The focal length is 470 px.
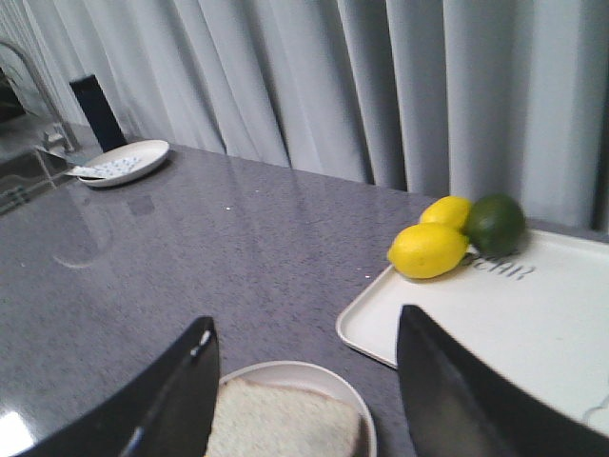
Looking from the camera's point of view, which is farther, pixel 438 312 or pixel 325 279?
pixel 325 279

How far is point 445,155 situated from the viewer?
72.3cm

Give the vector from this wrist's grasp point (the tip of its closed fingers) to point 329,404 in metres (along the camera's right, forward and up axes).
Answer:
(0.020, 0.274, -0.123)

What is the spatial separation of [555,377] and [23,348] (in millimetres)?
621

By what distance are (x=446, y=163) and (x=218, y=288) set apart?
15.54 inches

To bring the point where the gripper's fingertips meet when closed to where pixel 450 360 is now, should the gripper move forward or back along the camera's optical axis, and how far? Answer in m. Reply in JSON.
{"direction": "back", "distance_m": 0.032}

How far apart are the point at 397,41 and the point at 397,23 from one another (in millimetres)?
23

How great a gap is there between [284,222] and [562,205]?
39.0 centimetres

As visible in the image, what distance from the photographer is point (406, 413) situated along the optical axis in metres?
0.104

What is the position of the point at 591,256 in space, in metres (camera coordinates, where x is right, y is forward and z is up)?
(0.327, 0.534, -0.044)

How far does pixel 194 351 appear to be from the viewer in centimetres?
9.3

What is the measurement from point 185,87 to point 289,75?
0.326 metres

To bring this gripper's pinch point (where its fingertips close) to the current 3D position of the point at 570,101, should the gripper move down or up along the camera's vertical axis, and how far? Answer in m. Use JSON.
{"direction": "up", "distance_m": 0.159}

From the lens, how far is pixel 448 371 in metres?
0.082

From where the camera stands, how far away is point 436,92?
0.670m

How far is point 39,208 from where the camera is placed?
3.420 ft

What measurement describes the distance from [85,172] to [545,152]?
0.998m

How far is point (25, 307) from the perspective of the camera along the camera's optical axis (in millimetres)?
702

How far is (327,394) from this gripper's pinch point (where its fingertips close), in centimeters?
34.6

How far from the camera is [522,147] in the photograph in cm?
61.8

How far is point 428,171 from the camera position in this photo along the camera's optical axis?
28.98 inches

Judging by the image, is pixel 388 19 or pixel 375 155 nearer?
pixel 388 19

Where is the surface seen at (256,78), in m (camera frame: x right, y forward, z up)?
(-0.083, 0.863, 0.255)

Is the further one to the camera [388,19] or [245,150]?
[245,150]

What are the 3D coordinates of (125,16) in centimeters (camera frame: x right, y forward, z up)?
(-39.8, 106.5, 45.2)

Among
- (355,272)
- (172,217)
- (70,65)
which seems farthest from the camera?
(70,65)

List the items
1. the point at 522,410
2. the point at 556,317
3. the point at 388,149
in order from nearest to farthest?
the point at 522,410 < the point at 556,317 < the point at 388,149
